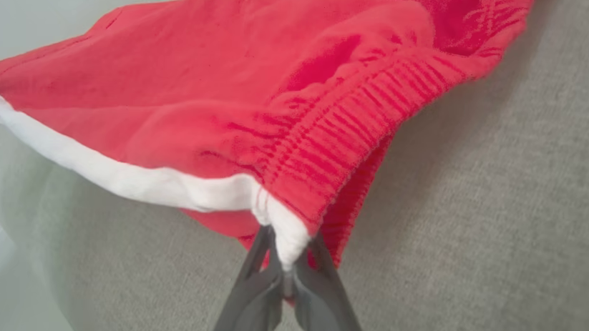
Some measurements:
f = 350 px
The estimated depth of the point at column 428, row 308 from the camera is 125 mm.
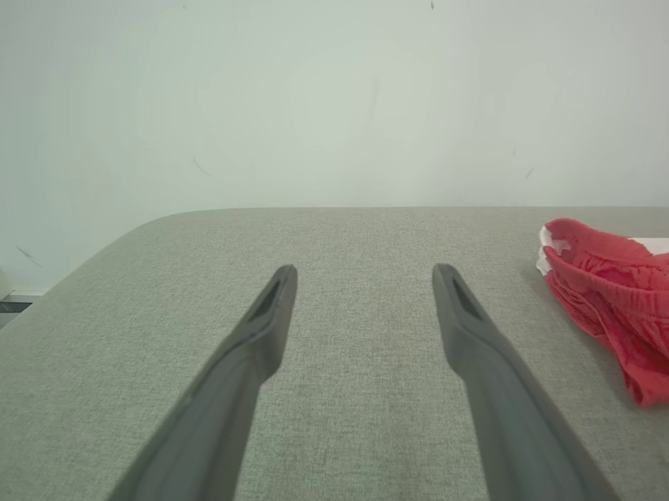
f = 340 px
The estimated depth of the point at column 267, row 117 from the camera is 601 mm.
